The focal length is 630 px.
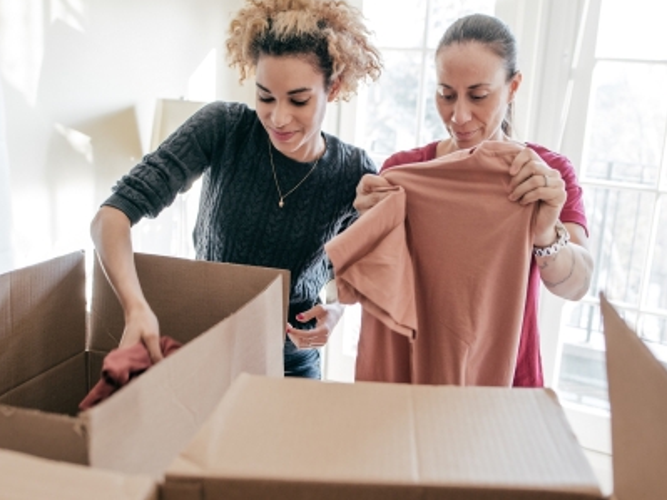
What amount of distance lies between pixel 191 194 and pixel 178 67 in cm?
48

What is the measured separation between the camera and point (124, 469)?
0.49 m

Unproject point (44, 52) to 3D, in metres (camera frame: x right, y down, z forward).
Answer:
(-0.78, -0.54, 1.83)

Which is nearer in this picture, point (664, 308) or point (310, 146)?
point (310, 146)

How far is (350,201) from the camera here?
132 cm

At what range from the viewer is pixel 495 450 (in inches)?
19.2

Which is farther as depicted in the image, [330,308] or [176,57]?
[176,57]

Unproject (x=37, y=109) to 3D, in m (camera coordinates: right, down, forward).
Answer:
(-0.80, -0.39, 1.84)

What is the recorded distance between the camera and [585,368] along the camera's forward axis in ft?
8.15

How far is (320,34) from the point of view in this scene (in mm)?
1216

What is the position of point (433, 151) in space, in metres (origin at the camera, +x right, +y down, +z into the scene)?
(0.22, -0.21, 1.32)

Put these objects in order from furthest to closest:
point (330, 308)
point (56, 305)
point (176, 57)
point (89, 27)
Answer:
point (176, 57) > point (89, 27) > point (330, 308) > point (56, 305)

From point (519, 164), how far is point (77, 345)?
73 centimetres

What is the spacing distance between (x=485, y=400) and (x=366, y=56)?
0.92 meters

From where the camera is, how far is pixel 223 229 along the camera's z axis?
4.31 feet

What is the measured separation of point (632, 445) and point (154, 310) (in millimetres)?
659

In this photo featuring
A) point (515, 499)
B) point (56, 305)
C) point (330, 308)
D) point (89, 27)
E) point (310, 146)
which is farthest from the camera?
point (89, 27)

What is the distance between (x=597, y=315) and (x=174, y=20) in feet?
6.41

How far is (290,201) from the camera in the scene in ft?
4.22

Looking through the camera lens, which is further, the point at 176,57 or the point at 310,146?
the point at 176,57

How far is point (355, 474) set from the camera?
450 millimetres

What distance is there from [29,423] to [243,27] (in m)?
0.98

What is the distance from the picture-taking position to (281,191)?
1.29m
